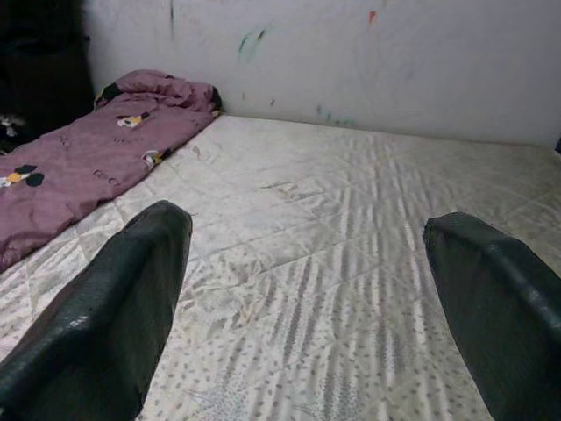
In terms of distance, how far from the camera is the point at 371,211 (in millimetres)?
869

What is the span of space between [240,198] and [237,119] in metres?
0.596

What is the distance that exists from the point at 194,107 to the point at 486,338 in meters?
1.398

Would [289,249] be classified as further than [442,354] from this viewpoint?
Yes

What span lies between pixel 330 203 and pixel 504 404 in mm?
829

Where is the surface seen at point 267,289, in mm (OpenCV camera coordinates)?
(-22, 146, 639)

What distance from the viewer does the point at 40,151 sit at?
3.461 feet

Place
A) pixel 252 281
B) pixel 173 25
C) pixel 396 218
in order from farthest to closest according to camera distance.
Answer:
pixel 173 25, pixel 396 218, pixel 252 281

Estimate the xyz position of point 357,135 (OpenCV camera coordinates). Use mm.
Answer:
(280, -262, 1295)

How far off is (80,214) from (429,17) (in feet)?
3.876

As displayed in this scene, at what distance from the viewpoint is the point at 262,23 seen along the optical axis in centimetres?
128.1

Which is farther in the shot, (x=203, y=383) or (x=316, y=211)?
(x=316, y=211)

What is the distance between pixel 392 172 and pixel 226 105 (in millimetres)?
748

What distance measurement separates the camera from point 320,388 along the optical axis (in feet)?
1.595

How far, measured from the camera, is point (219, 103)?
4.670 feet

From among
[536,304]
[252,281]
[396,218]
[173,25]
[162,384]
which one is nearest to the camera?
[536,304]

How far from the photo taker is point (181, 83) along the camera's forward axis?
1382 millimetres

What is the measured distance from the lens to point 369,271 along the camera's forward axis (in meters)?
0.688

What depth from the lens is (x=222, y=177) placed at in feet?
3.258

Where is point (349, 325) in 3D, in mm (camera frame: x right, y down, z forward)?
(112, 190, 576)

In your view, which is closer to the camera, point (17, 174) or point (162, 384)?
point (162, 384)

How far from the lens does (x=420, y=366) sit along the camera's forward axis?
0.520 m

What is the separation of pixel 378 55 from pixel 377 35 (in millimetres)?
65
